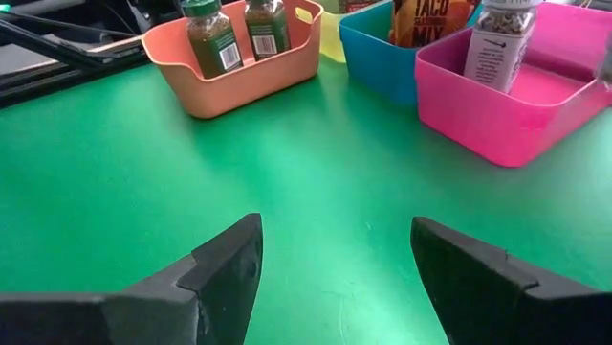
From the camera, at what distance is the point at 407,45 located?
1.189ft

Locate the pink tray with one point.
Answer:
(521, 101)

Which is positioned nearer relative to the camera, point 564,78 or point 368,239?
point 368,239

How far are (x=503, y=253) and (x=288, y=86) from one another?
35.7cm

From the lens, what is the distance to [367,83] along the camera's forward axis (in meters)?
0.377

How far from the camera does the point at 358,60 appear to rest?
365 mm

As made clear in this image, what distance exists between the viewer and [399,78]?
1.059 ft

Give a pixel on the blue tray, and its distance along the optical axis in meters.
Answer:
(383, 48), 0.316 meters

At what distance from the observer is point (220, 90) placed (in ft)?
1.134

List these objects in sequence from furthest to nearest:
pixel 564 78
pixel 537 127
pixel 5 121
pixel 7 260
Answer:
pixel 5 121
pixel 564 78
pixel 7 260
pixel 537 127

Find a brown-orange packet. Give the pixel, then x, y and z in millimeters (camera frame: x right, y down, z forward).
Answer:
(420, 19), at (120, -169, 341)

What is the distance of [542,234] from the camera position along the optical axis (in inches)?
8.43

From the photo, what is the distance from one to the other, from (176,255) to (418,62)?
10.14 inches

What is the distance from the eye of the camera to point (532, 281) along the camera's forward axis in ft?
0.201

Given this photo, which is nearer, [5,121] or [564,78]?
[564,78]

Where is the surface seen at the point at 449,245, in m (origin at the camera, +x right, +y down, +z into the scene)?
(0.036, 0.019, 0.081)

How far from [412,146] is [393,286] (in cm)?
14.3

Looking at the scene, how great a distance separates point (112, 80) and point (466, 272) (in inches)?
22.70

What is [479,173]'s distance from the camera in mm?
261

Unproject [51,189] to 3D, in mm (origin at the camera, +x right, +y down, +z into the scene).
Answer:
(-265, 16, 315)
